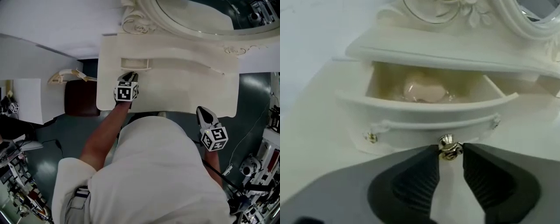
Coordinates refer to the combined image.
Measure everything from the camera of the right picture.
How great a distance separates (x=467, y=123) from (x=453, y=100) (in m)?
0.083

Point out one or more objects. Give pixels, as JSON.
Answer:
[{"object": "drawer", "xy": [427, 101]}]

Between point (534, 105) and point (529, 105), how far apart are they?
0.023 m

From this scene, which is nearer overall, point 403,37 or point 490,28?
point 403,37

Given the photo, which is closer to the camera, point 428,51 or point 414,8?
point 428,51

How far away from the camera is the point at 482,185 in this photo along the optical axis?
7.9 centimetres

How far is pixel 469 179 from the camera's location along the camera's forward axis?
96mm

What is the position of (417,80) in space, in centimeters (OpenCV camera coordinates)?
(-0.4, -3.9, 15.2)

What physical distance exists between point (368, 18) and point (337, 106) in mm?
175

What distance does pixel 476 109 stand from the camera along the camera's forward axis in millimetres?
108

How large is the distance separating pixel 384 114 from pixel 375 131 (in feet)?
0.062

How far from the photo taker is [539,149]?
0.504 ft

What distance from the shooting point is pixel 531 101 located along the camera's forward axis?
25.7cm

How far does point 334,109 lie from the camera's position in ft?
0.580

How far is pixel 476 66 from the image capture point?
0.138m

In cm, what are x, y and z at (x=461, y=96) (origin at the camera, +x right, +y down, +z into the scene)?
(6.8, -2.5, 19.1)

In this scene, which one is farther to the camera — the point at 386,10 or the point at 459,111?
the point at 386,10

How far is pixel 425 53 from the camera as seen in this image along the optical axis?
128mm
